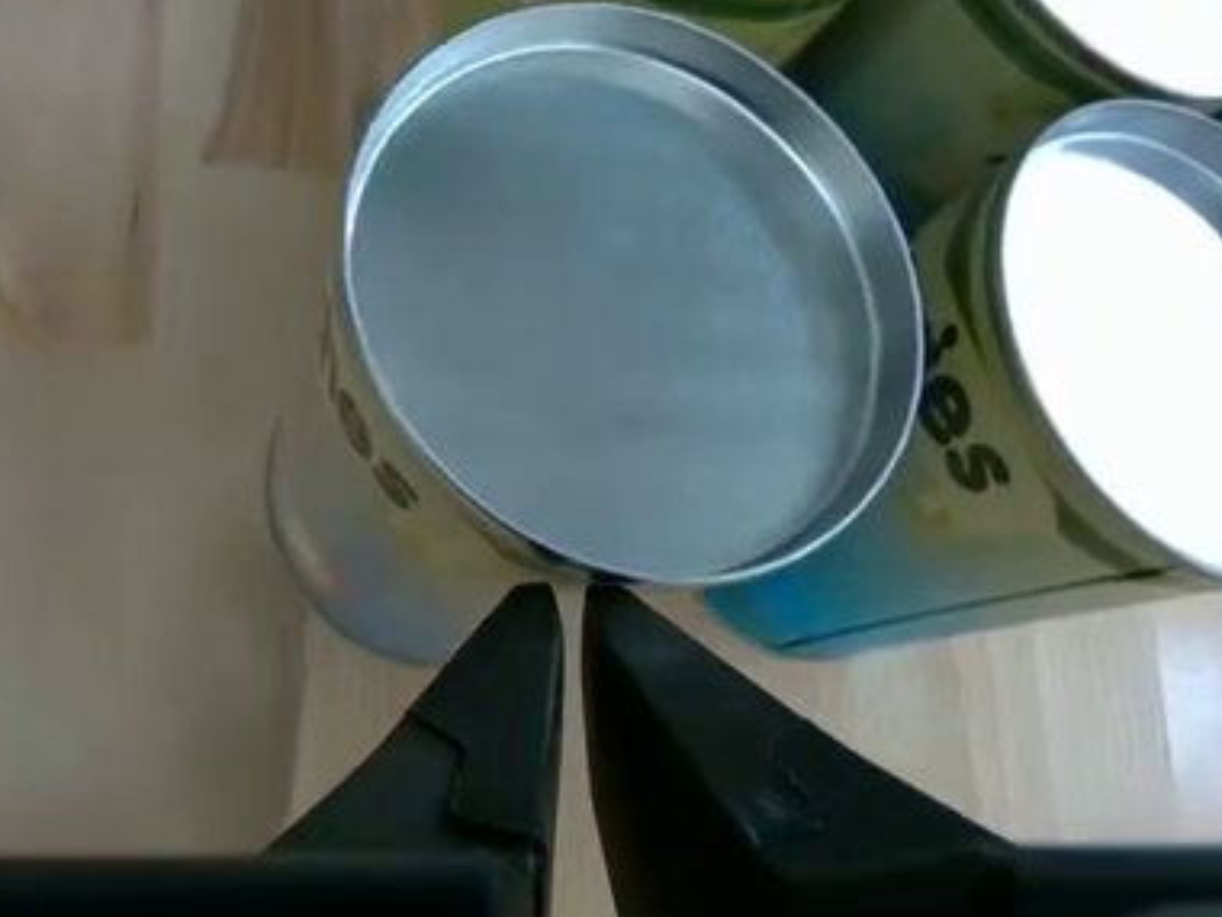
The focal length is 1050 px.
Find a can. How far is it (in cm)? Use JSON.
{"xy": [1159, 452], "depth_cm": 12.8}
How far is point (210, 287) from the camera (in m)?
0.24
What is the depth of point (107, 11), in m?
0.25
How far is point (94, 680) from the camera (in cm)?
21.2
